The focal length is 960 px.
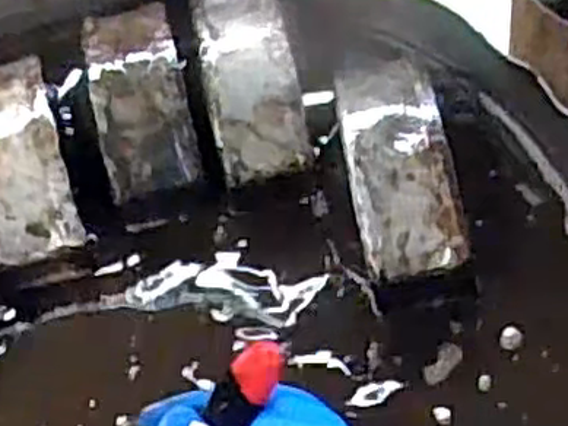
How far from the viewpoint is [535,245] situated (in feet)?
1.937

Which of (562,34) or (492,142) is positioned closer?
(492,142)

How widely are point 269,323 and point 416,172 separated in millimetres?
124

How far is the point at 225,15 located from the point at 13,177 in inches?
7.01

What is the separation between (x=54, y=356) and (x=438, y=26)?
0.329m

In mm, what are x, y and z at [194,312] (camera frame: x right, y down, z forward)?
(-53, 60, 575)

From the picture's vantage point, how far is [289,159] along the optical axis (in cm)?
60.2

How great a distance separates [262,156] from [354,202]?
7.5 cm

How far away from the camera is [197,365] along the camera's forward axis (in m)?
0.562

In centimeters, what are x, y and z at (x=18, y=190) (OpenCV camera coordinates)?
(-16.2, -1.4, 58.7)

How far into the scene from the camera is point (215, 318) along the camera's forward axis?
57.3 centimetres

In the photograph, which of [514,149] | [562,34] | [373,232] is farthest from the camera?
[562,34]

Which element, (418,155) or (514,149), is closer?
(418,155)

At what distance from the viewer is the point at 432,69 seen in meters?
0.650

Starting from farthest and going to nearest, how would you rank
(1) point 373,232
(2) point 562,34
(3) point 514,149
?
(2) point 562,34
(3) point 514,149
(1) point 373,232

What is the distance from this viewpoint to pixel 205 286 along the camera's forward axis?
1.947 ft

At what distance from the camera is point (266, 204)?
621 millimetres

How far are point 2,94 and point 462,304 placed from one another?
0.322 meters

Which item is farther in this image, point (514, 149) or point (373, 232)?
point (514, 149)

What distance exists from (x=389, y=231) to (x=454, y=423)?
11.3cm

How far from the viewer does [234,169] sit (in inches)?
23.66

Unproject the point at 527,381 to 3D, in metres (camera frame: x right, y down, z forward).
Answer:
(0.137, 0.095, 0.542)

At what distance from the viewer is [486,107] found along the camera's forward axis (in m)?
0.640
